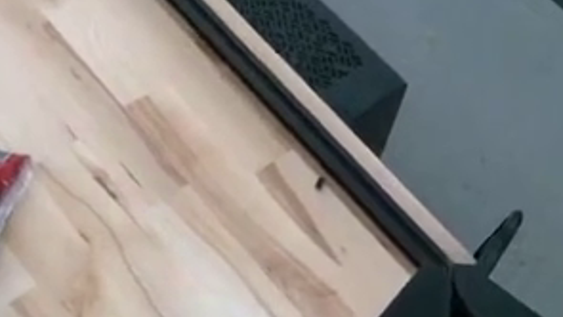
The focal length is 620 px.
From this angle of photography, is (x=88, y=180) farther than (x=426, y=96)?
No

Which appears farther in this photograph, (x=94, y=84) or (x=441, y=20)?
(x=441, y=20)

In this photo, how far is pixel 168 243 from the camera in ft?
1.63

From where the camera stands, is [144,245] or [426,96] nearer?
[144,245]

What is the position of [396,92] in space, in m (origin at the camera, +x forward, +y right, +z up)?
(0.923, 0.175, 0.100)

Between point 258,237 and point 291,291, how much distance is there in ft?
0.17

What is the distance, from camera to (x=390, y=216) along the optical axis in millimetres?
501

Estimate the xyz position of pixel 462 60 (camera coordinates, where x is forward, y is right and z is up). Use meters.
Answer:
(1.701, 0.515, 0.280)

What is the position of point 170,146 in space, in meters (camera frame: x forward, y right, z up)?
(0.538, -0.089, 0.010)

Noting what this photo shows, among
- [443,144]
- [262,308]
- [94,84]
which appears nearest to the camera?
[262,308]

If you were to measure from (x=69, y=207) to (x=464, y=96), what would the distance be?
1.33 metres

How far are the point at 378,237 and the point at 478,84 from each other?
128.1 cm

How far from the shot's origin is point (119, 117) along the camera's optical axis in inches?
21.69

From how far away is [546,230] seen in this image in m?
1.46

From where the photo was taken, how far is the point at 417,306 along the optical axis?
83 millimetres

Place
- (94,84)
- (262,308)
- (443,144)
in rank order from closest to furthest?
1. (262,308)
2. (94,84)
3. (443,144)

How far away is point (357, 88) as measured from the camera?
91.0 centimetres

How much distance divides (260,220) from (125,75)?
0.18 metres

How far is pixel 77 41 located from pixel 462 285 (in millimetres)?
555

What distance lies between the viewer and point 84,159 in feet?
1.74

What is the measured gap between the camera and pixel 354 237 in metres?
0.50

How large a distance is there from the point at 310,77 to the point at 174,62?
360mm

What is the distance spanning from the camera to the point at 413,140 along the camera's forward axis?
1567mm
